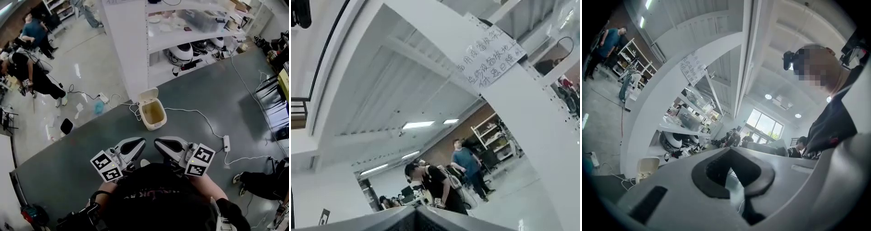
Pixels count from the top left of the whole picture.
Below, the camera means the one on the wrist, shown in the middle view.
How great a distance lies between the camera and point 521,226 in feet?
5.218

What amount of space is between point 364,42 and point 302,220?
12.148ft

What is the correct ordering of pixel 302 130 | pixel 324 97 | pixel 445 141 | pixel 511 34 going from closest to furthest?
pixel 511 34 → pixel 324 97 → pixel 302 130 → pixel 445 141

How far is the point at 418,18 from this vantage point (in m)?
0.844

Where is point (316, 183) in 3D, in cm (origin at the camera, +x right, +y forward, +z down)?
(-300.9, 248.2, 161.1)

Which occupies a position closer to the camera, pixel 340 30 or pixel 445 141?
pixel 340 30

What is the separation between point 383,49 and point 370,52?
434 millimetres

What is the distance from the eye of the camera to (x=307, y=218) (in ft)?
5.809

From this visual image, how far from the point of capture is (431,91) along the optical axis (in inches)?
134.75

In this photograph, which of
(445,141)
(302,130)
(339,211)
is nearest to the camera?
(302,130)

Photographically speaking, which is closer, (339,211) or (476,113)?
(339,211)

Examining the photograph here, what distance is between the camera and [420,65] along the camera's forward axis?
2.468 m

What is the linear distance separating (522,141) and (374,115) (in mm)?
2833

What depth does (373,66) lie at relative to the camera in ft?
6.187

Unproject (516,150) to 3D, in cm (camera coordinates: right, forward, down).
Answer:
(283.4, 443.0, 109.8)

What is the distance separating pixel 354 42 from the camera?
1220mm

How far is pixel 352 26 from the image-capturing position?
1.223 meters

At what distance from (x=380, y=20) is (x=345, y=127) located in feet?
7.316

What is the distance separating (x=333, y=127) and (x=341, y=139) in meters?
0.822

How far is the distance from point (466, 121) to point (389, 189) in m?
3.575

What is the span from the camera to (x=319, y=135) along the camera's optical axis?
73.11 inches

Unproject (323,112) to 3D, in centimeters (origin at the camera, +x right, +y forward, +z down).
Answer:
(-161.3, 167.5, -10.9)
